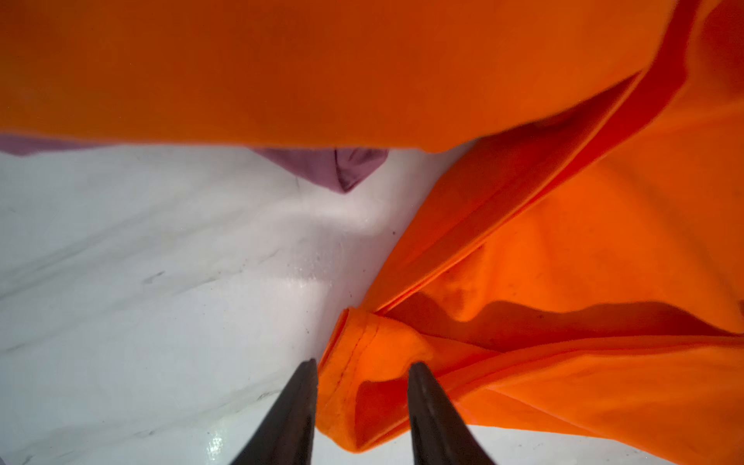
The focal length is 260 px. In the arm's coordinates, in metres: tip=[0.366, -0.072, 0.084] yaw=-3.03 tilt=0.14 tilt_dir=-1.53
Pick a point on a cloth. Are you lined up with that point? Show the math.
Cloth: pixel (559, 283)
Going straight down, the gripper lands at: (366, 328)
Error right in the image ≈ 0.109 m
Error up in the image ≈ 0.003 m
Image right, in the arm's axes = (cos(yaw), sin(yaw)) = (cos(-3.03), sin(-3.03)) = (-0.994, -0.111)
Image up, in the arm's axes = (-sin(yaw), cos(yaw)) = (0.111, -0.994)
Move = error right * image right + error up * image up = 0.109 * (-0.994, -0.111) + 0.003 * (0.111, -0.994) = (-0.108, -0.015) m
New position = tip + move = (0.366, -0.072) + (-0.108, -0.015) = (0.258, -0.087) m
Distance to move = sqrt((-0.108)^2 + (-0.015)^2) = 0.109 m
Lined up (within 0.02 m)? 0.109 >= 0.02, so no
